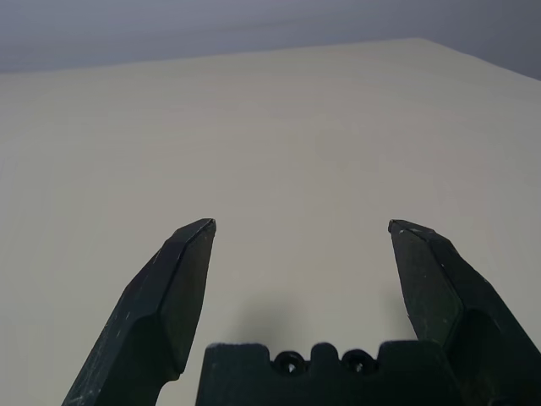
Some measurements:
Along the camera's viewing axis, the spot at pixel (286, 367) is 64 mm out.
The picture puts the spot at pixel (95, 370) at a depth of 62 mm.
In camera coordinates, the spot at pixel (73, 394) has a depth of 59 mm.
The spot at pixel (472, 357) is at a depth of 75 mm.
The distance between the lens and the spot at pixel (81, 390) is 59 mm.
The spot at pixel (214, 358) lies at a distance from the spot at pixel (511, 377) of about 57 mm.
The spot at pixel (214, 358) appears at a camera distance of 62 mm.
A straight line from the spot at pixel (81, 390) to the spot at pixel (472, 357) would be 82 mm long.
